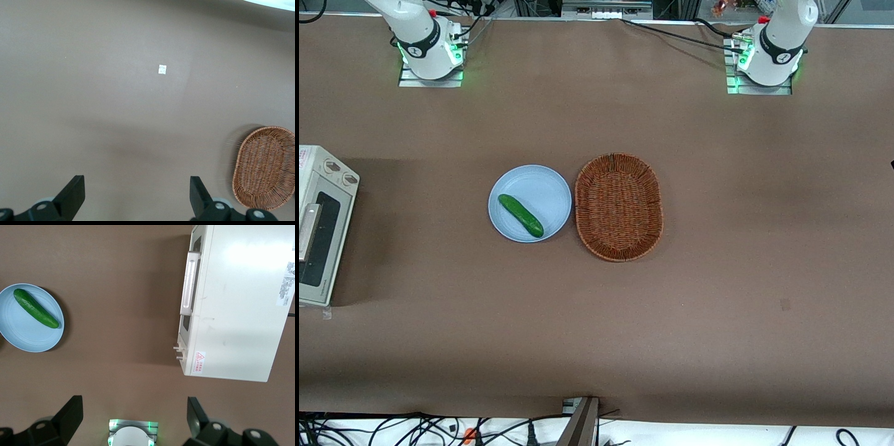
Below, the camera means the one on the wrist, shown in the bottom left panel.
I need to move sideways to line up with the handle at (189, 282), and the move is 9 centimetres right.
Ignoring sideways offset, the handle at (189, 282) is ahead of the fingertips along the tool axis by 24 centimetres.
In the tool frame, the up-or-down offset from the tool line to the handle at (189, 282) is 14 centimetres up.
